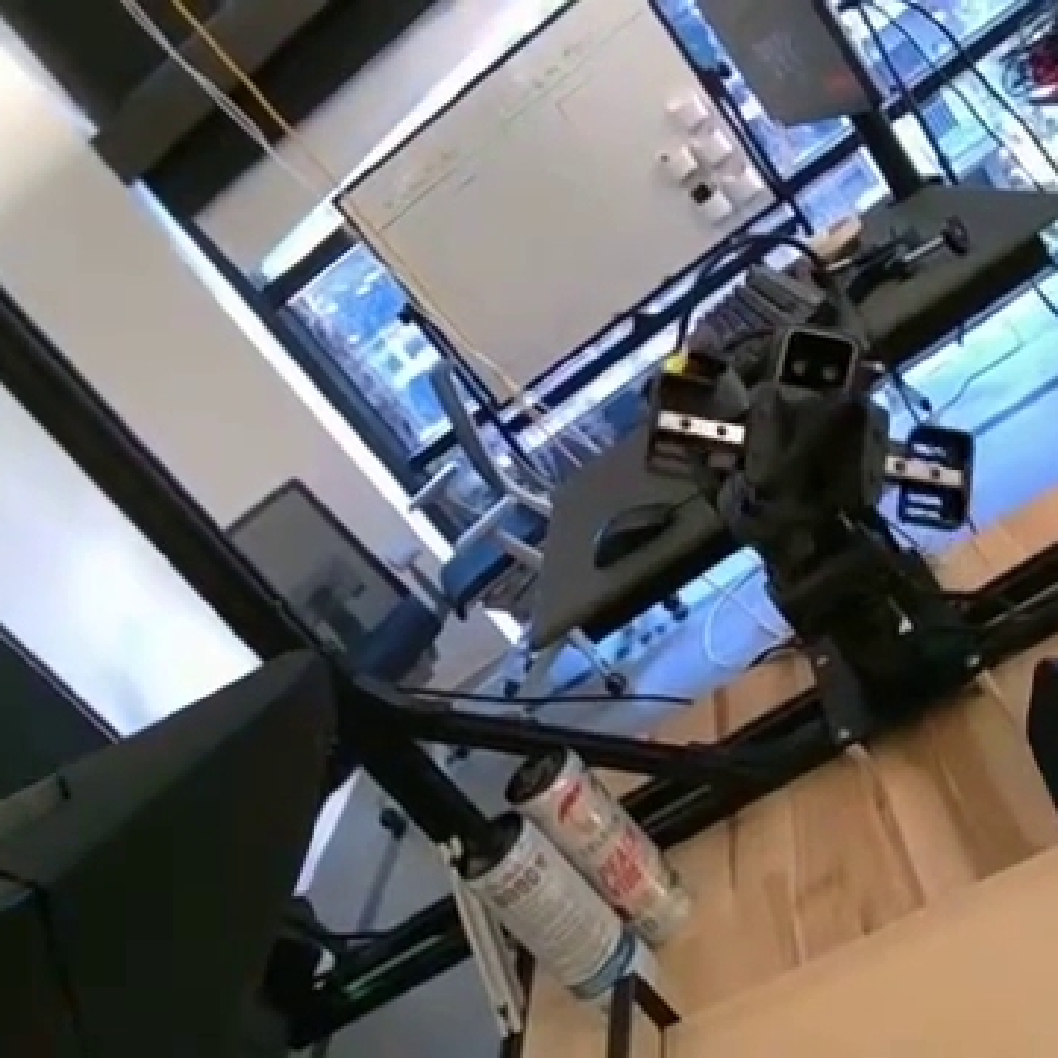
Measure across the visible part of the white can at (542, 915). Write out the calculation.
Physical span ≈ 5.7 cm
Endpoints: (517, 941), (580, 878)
Span in pixels = √((580 − 517)² + (941 − 878)²) = 89 px
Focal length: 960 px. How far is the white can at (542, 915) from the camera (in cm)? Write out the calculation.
Distance = focal length × physical span / span in pixels = 960 × 5.7 / 89 = 61.5 cm
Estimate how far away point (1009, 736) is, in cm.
63.6
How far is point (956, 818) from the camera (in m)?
0.607
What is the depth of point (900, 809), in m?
0.646
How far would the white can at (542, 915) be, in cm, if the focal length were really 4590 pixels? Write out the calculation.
Distance = focal length × physical span / span in pixels = 4590 × 5.7 / 89 = 294.0 cm
